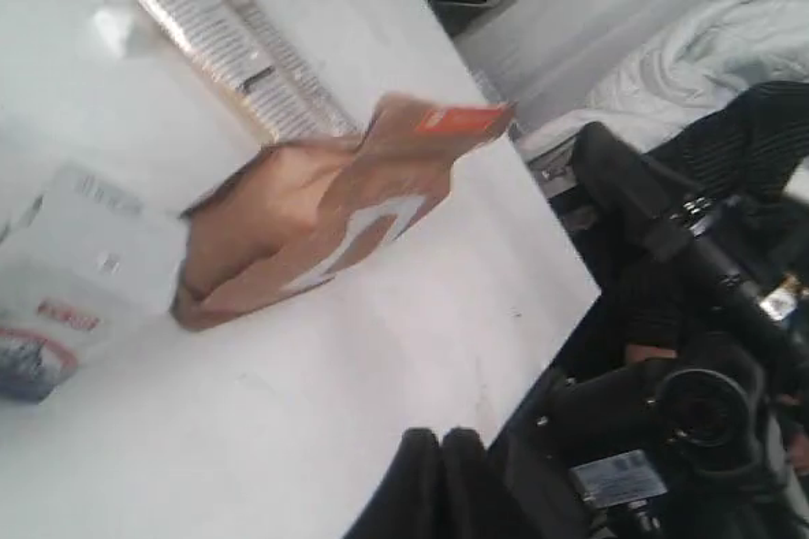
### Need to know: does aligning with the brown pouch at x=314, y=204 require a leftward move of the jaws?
yes

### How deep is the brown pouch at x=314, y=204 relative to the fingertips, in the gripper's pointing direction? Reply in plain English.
In the gripper's forward direction, the gap from the tips to the brown pouch at x=314, y=204 measures 5.6 inches.

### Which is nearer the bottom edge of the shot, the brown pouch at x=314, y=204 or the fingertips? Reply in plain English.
The fingertips are nearer the bottom of the shot than the brown pouch at x=314, y=204.

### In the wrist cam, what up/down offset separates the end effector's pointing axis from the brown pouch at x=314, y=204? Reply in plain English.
The TCP, moving up or down in the tool frame to center on the brown pouch at x=314, y=204, needs to go 0.7 inches up.

